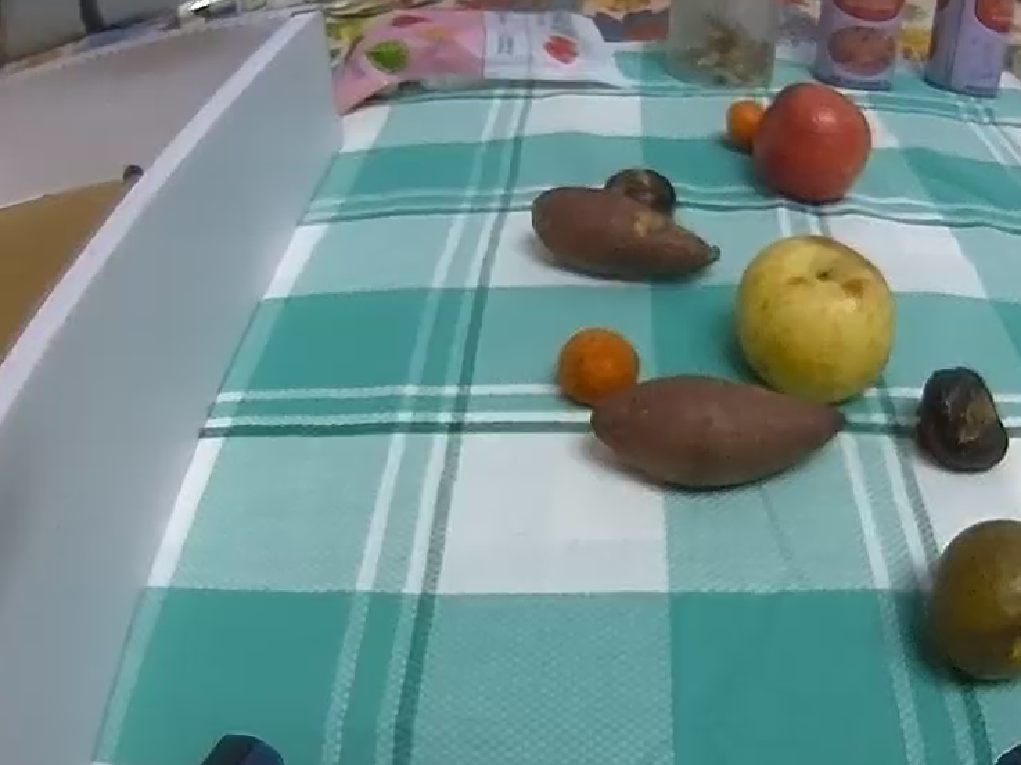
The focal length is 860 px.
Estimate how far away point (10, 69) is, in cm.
107.3
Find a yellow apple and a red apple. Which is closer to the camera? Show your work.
Yellow apple: pixel (816, 313), depth ≈ 30.8 cm
Red apple: pixel (816, 139), depth ≈ 41.6 cm
Depths: 30.8 < 41.6
Closer: yellow apple
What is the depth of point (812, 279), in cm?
31.5
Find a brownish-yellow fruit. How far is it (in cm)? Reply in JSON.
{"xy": [1007, 589], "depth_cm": 22.9}
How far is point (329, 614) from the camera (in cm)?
26.9
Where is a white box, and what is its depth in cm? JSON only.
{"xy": [7, 564], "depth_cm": 19.1}
